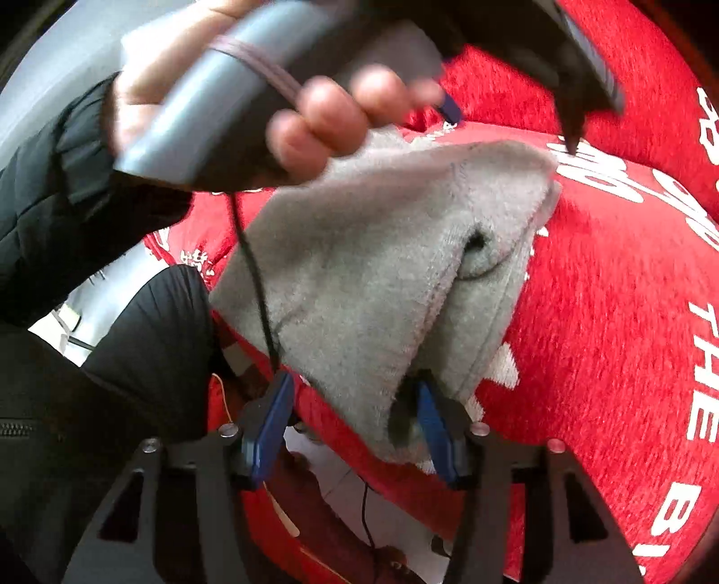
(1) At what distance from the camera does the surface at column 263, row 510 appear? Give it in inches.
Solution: 8.4 in
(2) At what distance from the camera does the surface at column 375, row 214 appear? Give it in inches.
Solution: 5.7 in
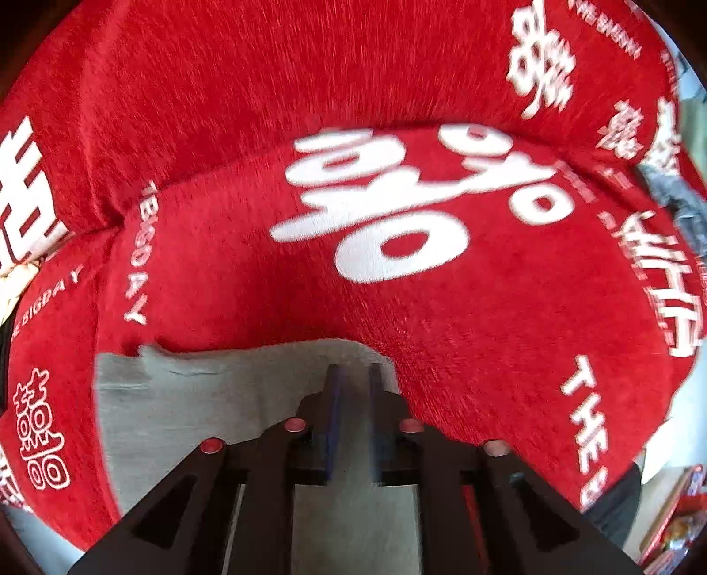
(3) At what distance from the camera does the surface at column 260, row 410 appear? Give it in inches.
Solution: 5.4 in
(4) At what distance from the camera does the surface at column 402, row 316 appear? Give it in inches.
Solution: 7.7 in
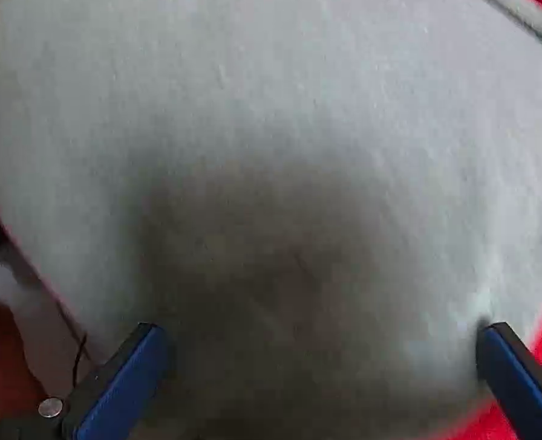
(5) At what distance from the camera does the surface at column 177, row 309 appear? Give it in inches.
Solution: 4.0 in
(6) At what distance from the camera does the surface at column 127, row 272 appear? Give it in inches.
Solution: 4.1 in
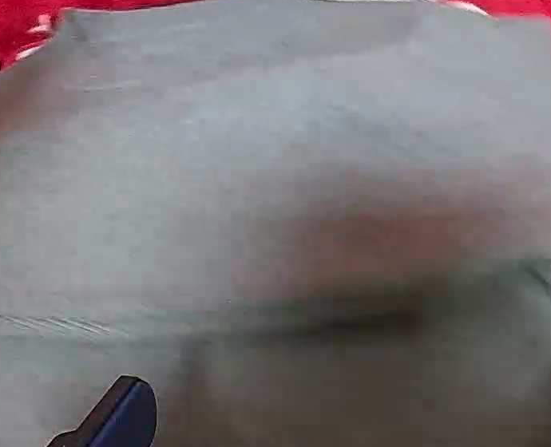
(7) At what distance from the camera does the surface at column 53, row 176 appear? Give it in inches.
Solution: 8.9 in
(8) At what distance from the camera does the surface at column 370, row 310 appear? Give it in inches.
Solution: 5.6 in
